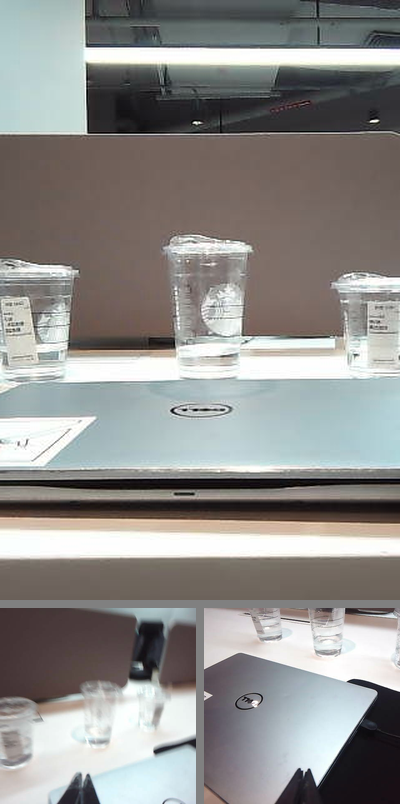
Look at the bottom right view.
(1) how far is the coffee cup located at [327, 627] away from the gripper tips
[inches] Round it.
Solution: 14in
